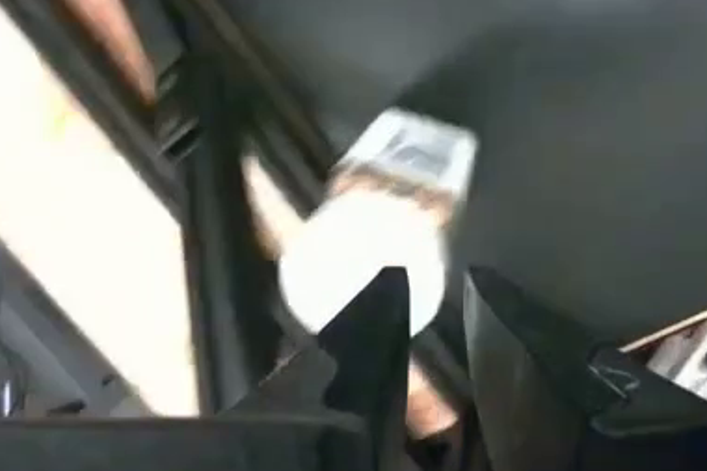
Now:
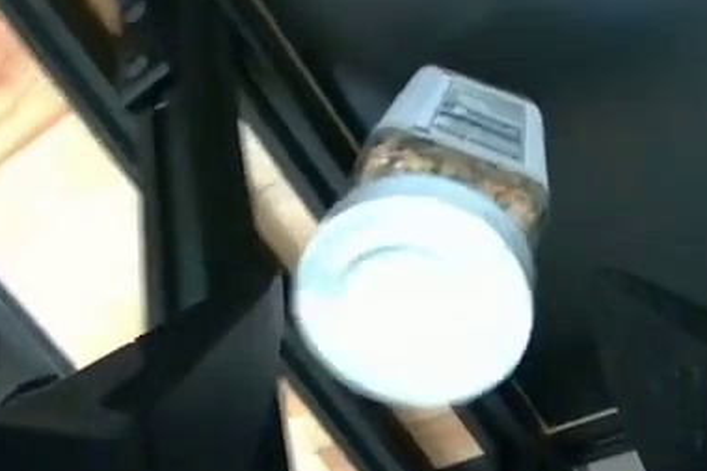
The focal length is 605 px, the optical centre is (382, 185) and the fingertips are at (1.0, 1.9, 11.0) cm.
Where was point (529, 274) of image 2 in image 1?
[445, 258]
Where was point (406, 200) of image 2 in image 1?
[357, 210]
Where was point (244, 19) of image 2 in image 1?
[249, 77]
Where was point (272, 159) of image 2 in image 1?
[266, 181]
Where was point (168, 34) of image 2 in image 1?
[193, 98]
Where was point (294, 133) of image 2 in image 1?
[284, 158]
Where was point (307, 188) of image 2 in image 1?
[292, 201]
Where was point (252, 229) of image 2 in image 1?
[250, 235]
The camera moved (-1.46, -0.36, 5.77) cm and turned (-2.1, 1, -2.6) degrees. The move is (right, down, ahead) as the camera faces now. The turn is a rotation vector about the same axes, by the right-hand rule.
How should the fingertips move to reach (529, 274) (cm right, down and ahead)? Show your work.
Same point in image 1: (445, 258)
Lens distortion: small
Without the rotation = (445, 258) rotated by (2.1, -1, 2.6) degrees = (431, 238)
Shift in x = 431 − 529 = -98 px
Pixels from centre = 431 − 382 = 49 px
Depth = (focal length × move right − pixels from centre × move ahead) / shift = (605 × (-1.46) − 49 × 5.77) / (-98) = (-883.3 − 282.73) / (-98) = -1166.03 / (-98) = 11.9 cm
Right of the camera = (x − centre x) × depth / focal length = (529 − 382) × 11.9 / 605 = 2.9 cm
Down from the camera = (y − centre y) × depth / focal length = (274 − 185) × 11.9 / 605 = 1.8 cm
Offset = (right, down, depth) − fingertips = (2.9, 1.8, 11.9) − (1.0, 1.9, 11.0) = (1.9, -0.1, 0.9) cm
Between the fingers? maybe
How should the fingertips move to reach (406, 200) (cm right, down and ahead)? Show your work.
Same point in image 1: (357, 210)
Lens distortion: small
Without the rotation = (357, 210) rotated by (2.1, -1, 2.6) degrees = (346, 186)
Shift in x = 346 − 406 = -60 px
Pixels from centre = 346 − 382 = -36 px
Depth = (focal length × move right − pixels from centre × move ahead) / shift = (605 × (-1.46) − (-36) × 5.77) / (-60) = (-883.3 − (-207.72)) / (-60) = -675.58 / (-60) = 11.3 cm
Right of the camera = (x − centre x) × depth / focal length = (406 − 382) × 11.3 / 605 = 0.4 cm
Down from the camera = (y − centre y) × depth / focal length = (200 − 185) × 11.3 / 605 = 0.3 cm
Offset = (right, down, depth) − fingertips = (0.4, 0.3, 11.3) − (1.0, 1.9, 11.0) = (-0.6, -1.6, 0.3) cm
Between the fingers? maybe
